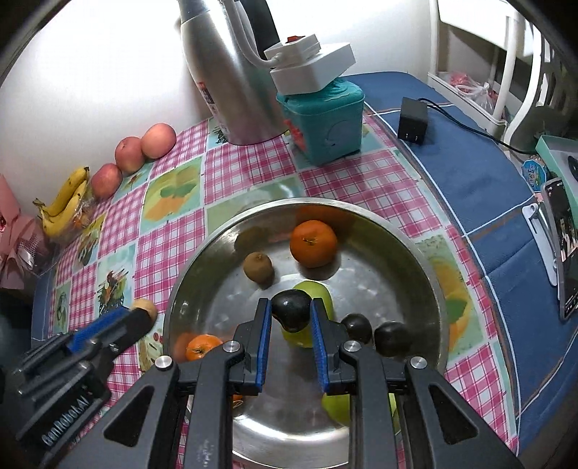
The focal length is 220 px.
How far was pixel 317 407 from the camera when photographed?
0.477ft

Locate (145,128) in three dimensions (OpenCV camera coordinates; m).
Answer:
(-0.304, -0.254, 0.347)

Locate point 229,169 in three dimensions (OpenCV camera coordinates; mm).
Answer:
(-79, -107, 280)

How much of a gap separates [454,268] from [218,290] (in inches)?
8.96

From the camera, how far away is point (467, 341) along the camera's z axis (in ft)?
0.438

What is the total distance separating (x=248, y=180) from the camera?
262 millimetres

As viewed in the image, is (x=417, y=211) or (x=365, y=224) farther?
(x=417, y=211)

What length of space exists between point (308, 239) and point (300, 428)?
0.526ft

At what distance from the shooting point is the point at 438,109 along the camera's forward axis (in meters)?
0.245

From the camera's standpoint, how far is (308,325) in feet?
0.464

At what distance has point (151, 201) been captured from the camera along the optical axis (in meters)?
0.298

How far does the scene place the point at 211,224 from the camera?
9.78 inches

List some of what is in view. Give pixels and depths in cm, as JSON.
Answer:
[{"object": "white power strip", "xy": [311, 65], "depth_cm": 14.3}, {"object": "green fruit", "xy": [318, 291], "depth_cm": 15.6}, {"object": "small black fruit", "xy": [291, 309], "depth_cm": 12.1}, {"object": "brown kiwi", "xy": [257, 266], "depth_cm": 18.8}]

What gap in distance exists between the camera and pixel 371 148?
0.804 feet

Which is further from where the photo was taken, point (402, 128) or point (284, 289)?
point (402, 128)

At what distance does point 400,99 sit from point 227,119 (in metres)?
0.291

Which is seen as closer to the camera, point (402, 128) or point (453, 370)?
point (453, 370)

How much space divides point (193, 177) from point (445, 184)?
1.100 feet
